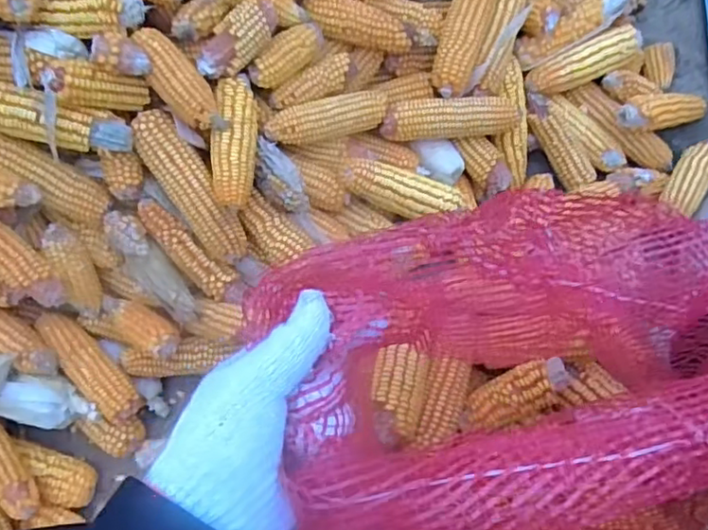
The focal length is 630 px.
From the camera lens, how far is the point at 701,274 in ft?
1.422

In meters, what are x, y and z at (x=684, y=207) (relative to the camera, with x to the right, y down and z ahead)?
(0.389, -0.067, 0.745)

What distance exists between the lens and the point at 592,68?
0.767 metres

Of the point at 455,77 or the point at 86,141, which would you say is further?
the point at 455,77

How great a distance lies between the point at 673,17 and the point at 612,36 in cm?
13.0

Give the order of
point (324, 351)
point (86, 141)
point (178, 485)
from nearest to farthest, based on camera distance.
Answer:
point (178, 485) → point (324, 351) → point (86, 141)

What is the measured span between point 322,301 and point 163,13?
17.98 inches

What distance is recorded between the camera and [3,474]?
0.636 metres

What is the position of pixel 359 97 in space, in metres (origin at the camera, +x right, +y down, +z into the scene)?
(0.006, -0.184, 0.699)

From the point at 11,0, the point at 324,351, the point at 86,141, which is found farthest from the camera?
the point at 86,141

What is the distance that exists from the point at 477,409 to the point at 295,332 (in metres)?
0.313

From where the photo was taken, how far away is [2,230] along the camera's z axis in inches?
24.15

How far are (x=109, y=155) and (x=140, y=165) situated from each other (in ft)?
0.103

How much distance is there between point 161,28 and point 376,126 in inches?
9.76

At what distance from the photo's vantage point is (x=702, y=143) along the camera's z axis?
78.5 cm

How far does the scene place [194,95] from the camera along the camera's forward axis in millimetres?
620

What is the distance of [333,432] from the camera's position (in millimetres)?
313

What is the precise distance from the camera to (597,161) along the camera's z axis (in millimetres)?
797

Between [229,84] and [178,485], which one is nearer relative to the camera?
[178,485]

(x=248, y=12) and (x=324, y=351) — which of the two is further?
(x=248, y=12)

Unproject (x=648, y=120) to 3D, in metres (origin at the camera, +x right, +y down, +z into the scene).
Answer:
(0.354, -0.173, 0.762)

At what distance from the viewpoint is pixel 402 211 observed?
0.707 metres

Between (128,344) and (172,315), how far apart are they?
0.065 metres
